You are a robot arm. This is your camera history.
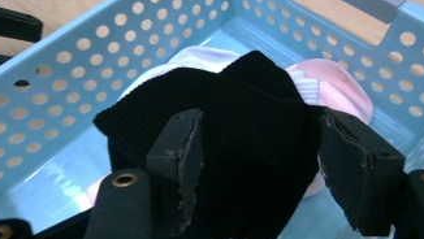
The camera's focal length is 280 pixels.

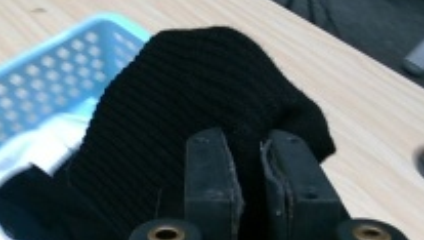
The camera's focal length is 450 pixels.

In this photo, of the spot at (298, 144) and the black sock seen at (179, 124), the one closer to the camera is the spot at (298, 144).
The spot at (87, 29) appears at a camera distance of 38.1cm.
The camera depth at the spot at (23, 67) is 35.0cm.
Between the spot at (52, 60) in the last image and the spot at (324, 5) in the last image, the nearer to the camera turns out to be the spot at (52, 60) in the last image.
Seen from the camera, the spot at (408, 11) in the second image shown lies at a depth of 157.7cm.
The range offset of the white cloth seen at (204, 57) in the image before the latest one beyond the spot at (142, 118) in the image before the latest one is 7.2cm.
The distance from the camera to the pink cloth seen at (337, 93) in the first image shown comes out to 20.5cm.
